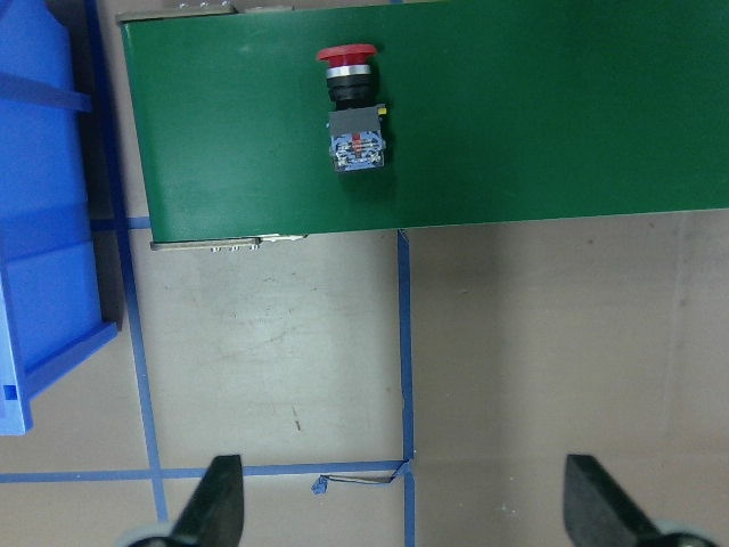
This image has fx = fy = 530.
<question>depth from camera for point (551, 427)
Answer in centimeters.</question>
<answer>It's roughly 49.2 cm from the lens.</answer>
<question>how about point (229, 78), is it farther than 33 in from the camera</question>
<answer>No</answer>
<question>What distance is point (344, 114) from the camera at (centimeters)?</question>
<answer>34.7 cm.</answer>
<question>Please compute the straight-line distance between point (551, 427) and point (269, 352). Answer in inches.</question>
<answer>Estimated: 10.7 in.</answer>
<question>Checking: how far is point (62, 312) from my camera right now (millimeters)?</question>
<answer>It's 400 mm away.</answer>
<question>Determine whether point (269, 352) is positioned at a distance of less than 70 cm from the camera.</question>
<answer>Yes</answer>
